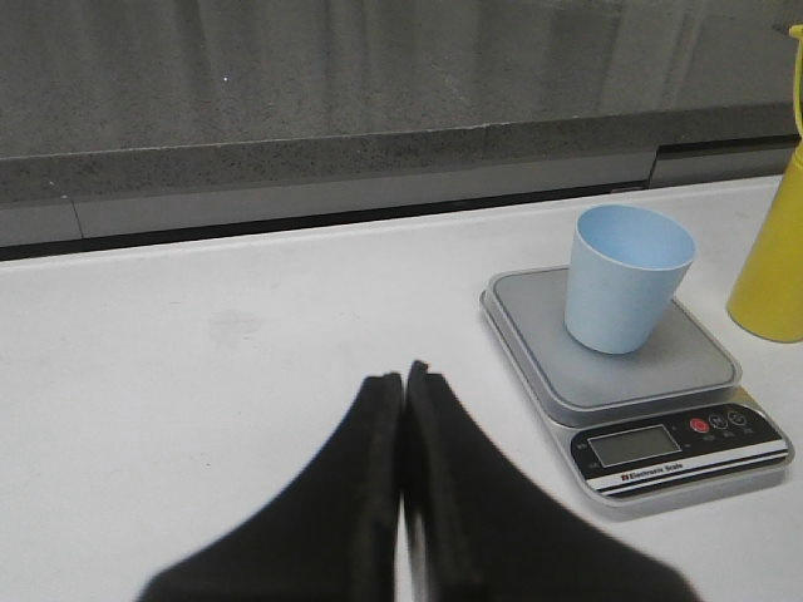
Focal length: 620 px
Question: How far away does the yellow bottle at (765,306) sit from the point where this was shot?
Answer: 49.0 centimetres.

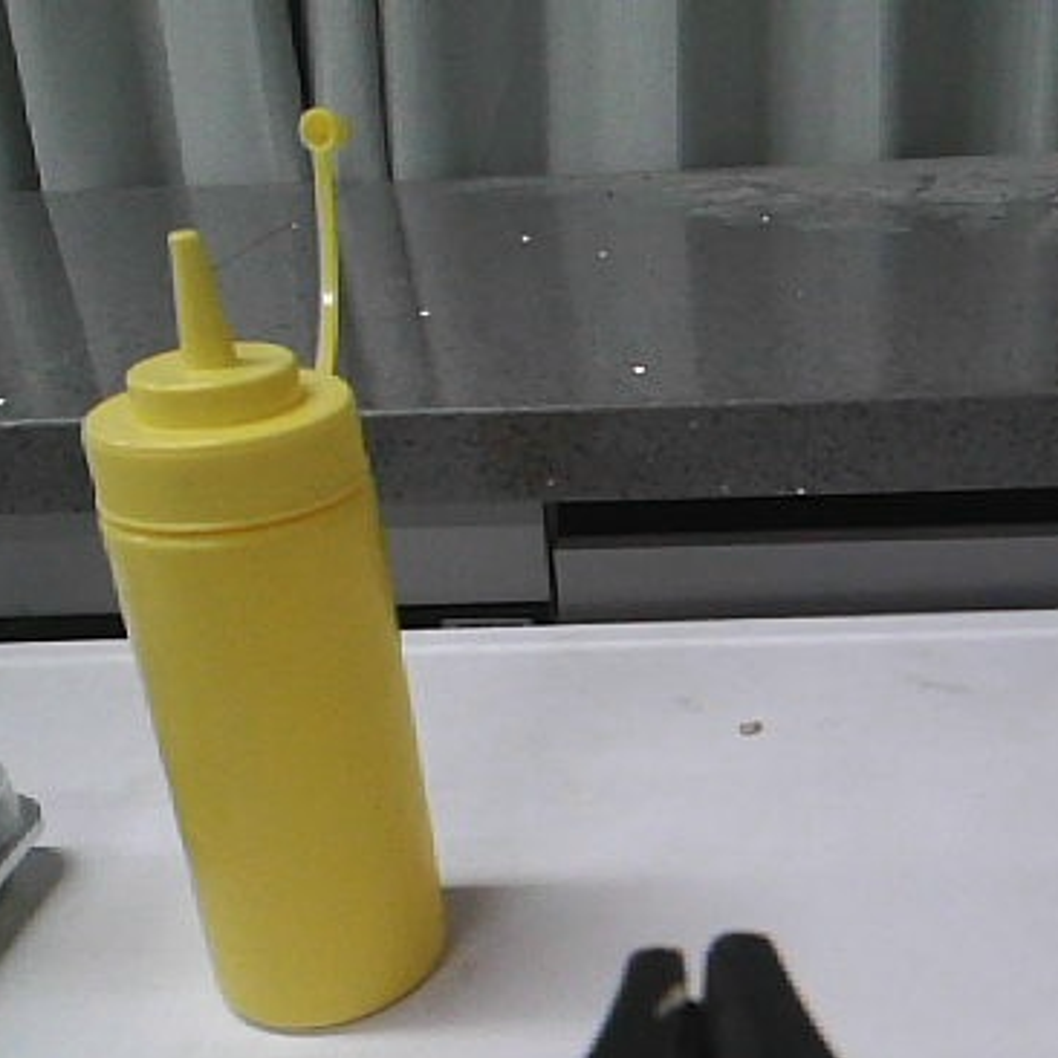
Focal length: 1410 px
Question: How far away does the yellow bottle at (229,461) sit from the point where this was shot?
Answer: 29.9 centimetres.

